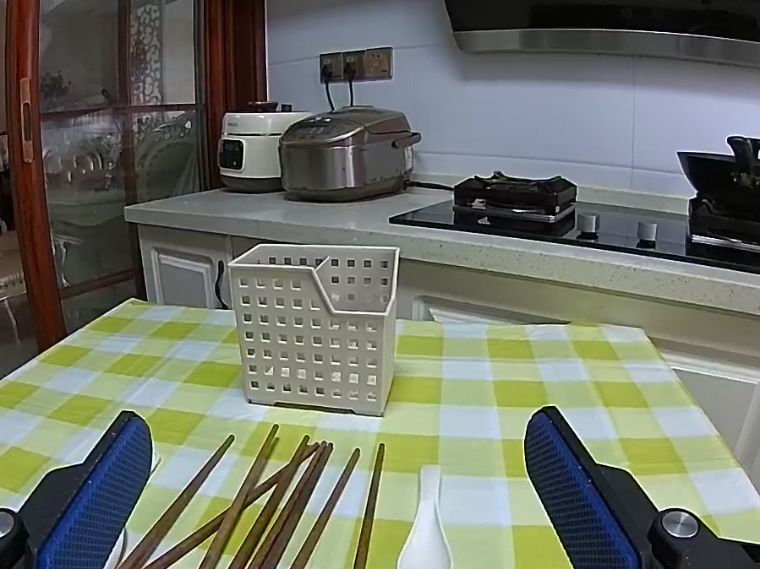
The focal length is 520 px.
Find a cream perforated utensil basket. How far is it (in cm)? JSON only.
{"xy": [314, 310], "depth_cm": 46.7}
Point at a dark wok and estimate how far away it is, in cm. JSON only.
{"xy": [741, 184], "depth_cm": 64.9}
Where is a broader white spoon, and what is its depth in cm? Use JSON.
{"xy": [427, 561], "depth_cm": 29.4}
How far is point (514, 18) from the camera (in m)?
1.055
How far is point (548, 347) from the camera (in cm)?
62.1
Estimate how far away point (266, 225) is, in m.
1.013
